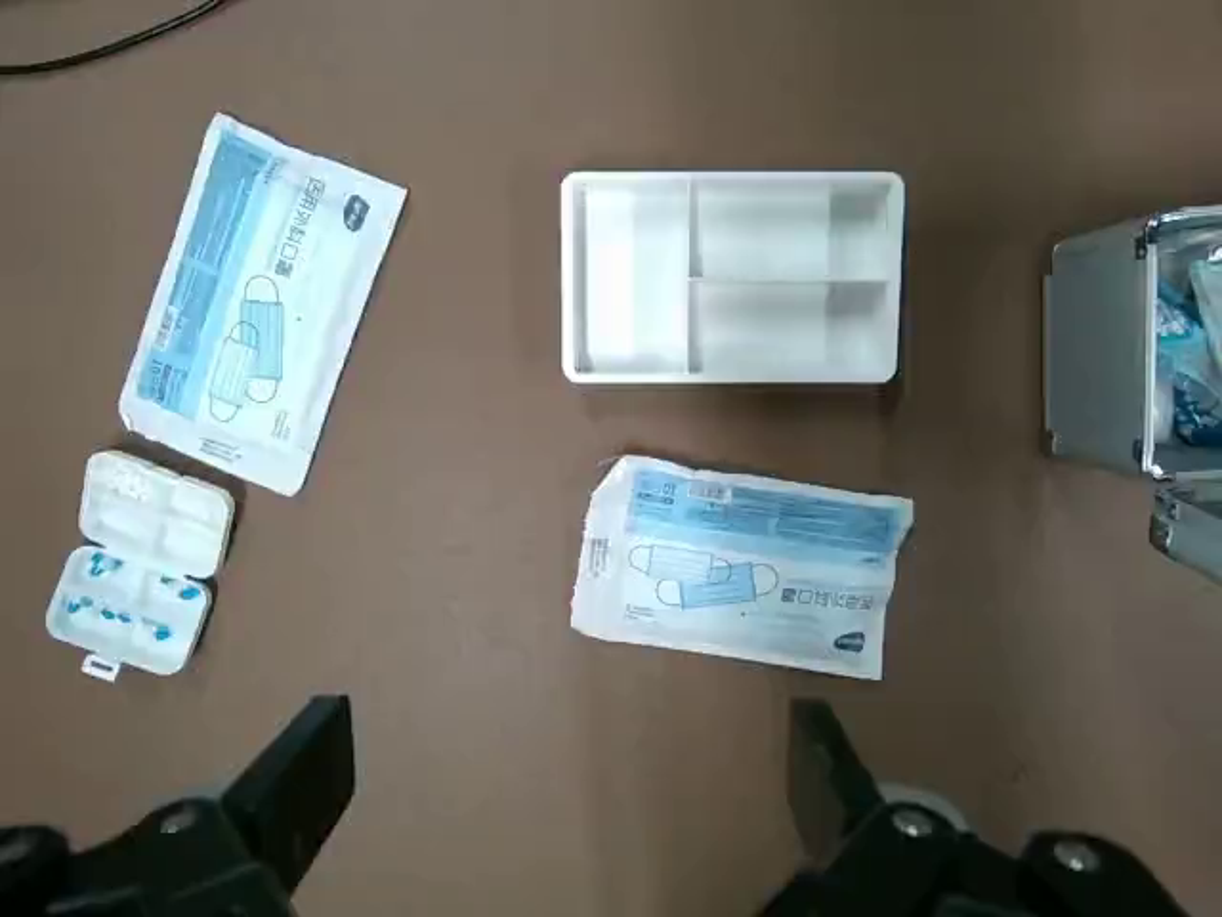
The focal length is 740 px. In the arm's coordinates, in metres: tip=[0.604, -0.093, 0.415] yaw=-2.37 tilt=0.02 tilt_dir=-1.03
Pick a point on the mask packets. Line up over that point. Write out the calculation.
Mask packets: at (743, 566)
Spot straight below the gripper: (609, 481)
Gap right in the picture ≈ 0.101 m
Gap up in the picture ≈ -0.066 m
Picture right, in the arm's axes = (cos(yaw), sin(yaw)) = (cos(-2.37), sin(-2.37)) = (-0.717, -0.697)
Picture up, in the arm's axes = (-sin(yaw), cos(yaw)) = (0.697, -0.717)
Move = gap right × picture right + gap up × picture up = 0.101 × (-0.717, -0.697) + (-0.066) × (0.697, -0.717) = (-0.118, -0.023) m
New position = tip + move = (0.604, -0.093) + (-0.118, -0.023) = (0.486, -0.116) m
Distance to move = √((-0.118)² + (-0.023)²) = 0.120 m
Already lined up (within 0.02 m)? 0.120 ≥ 0.02, so no
